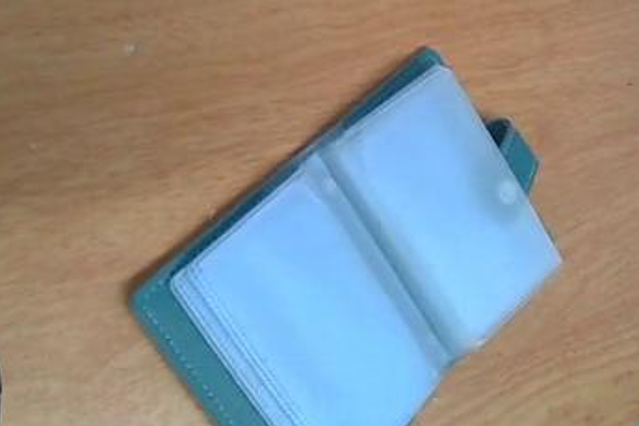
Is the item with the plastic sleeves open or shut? Open
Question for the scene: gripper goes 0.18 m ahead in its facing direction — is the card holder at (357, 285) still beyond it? No.
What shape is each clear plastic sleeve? Each sleeve is rectangular.
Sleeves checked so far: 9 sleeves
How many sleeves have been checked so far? So far, 9 sleeves have been checked.
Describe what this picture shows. A teal card holder with clear plastic sleeves lies open on a wood-grain surface.
